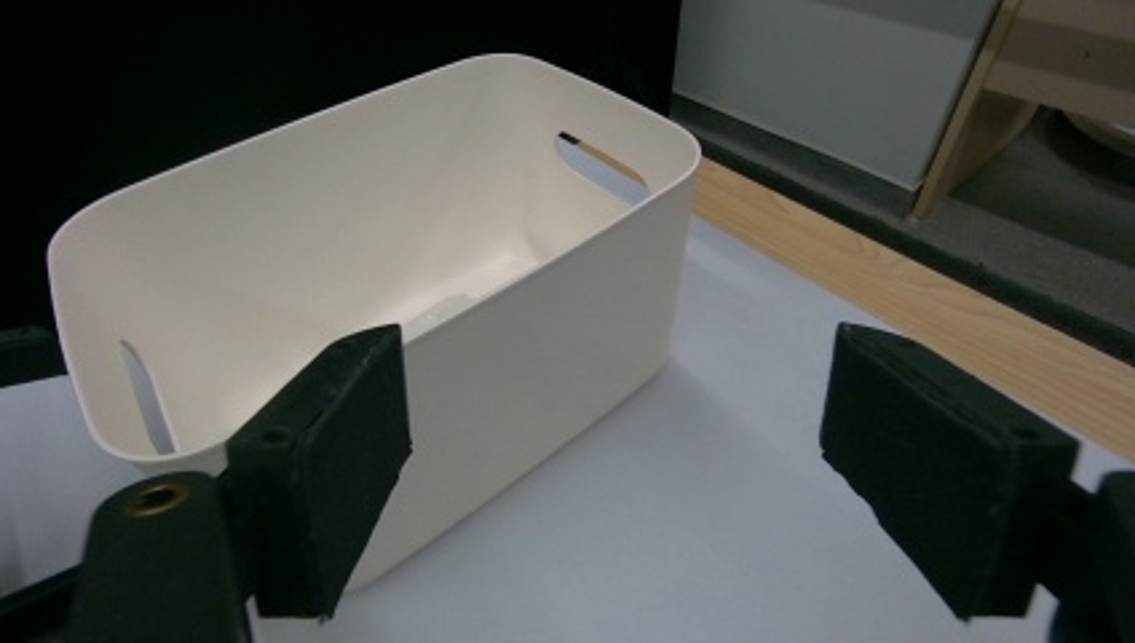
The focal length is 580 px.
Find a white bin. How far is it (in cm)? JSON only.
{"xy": [408, 210], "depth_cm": 37.7}
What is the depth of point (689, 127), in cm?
161.2
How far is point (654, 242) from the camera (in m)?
0.260
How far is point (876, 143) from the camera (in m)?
1.338
